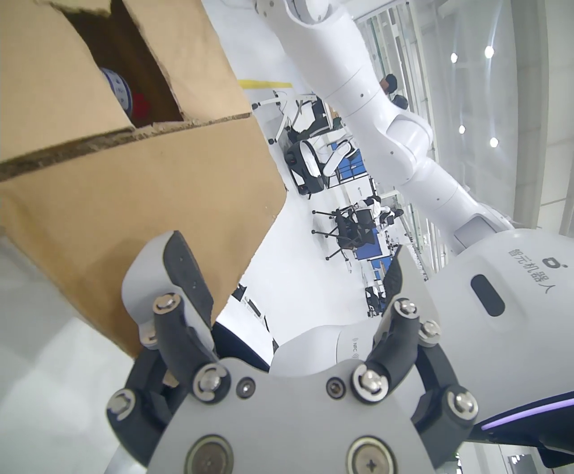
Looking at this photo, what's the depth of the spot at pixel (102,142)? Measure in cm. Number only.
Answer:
10.5
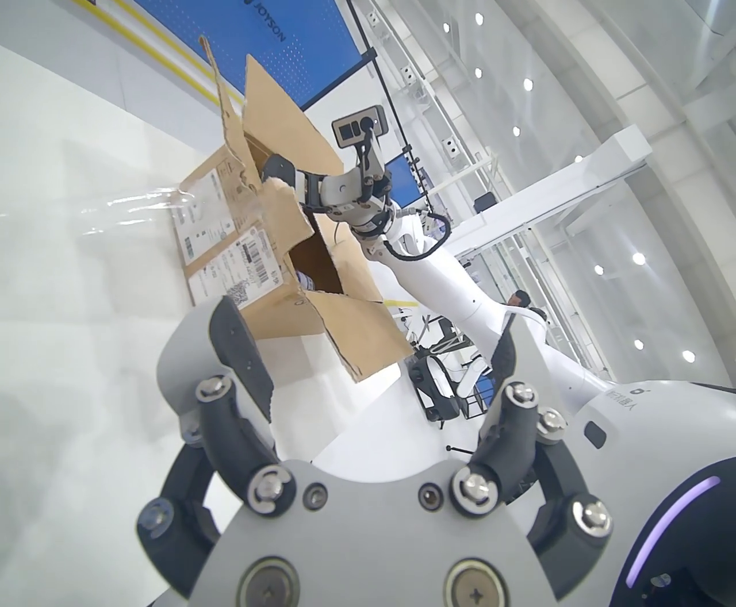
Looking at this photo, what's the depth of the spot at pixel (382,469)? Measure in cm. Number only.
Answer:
177.6
